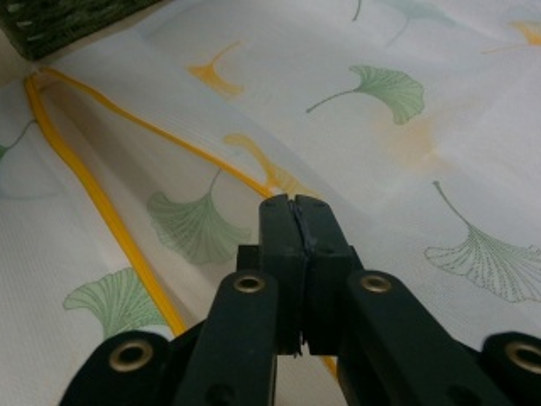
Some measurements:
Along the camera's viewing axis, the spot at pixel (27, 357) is 14 cm out.
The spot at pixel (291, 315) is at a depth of 8 cm.
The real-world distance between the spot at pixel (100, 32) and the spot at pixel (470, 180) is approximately 25 cm.
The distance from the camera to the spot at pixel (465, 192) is 17 cm.
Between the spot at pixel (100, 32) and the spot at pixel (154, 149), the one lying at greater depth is the spot at pixel (100, 32).
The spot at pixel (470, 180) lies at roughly 17 cm from the camera.
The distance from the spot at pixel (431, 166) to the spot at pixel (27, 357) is 19 cm.
